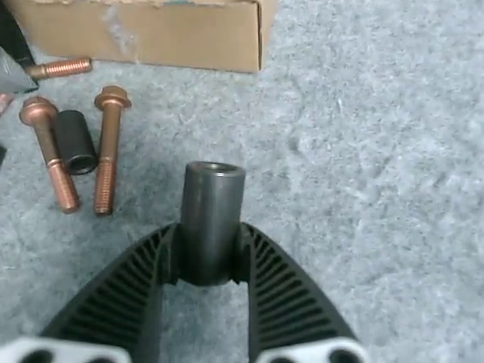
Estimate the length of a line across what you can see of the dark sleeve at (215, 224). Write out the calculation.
True size ≈ 1.9 cm
Edge pixels: (180, 220), (238, 227)
Size in the image = √((238 - 180)² + (227 - 220)²) = 58 px
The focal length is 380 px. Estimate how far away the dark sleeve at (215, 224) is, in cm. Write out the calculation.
Depth = focal length × true size / size in the image = 380 × 1.9 / 58 = 12.4 cm
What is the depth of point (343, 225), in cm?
18.2
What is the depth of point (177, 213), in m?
0.193
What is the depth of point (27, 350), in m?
0.067
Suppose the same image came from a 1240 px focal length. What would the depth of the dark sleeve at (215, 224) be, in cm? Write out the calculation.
Depth = focal length × true size / size in the image = 1240 × 1.9 / 58 = 40.6 cm
